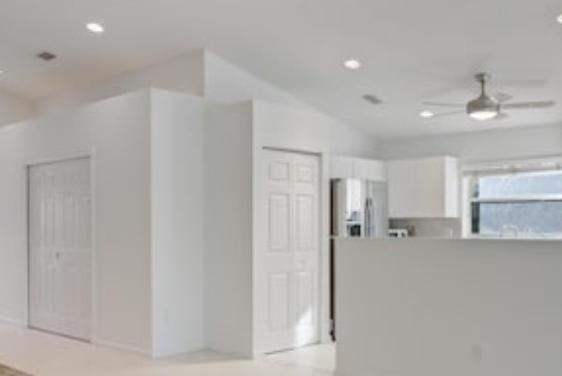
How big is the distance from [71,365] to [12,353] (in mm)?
928

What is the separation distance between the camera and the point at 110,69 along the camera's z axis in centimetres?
745

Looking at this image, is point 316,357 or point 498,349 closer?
point 498,349

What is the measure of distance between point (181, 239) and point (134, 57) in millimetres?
2351

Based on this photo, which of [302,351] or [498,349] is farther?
[302,351]

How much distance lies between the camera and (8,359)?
5.64m

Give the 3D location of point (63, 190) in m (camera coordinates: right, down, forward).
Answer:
(-2.58, 0.06, 6.98)

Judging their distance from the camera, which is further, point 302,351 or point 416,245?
point 302,351

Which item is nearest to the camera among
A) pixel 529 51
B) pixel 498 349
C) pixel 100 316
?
pixel 498 349

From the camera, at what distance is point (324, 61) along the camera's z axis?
20.2 ft

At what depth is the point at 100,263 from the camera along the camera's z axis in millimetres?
6286

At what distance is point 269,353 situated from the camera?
5.78m

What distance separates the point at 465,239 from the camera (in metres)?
4.33

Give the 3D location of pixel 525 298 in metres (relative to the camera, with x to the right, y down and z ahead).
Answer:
(1.71, 0.78, 3.98)

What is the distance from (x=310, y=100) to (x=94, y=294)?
11.3ft

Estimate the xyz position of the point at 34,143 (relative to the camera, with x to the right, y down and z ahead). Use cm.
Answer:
(-308, -52, 742)

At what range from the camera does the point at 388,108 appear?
7224mm

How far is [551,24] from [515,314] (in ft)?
7.89

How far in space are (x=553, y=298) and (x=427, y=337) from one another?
3.29ft

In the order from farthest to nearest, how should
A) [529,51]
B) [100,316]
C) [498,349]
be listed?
[100,316], [529,51], [498,349]

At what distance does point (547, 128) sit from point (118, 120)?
506cm

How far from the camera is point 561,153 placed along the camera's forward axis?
7.02 m

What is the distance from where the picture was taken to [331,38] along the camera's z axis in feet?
18.5
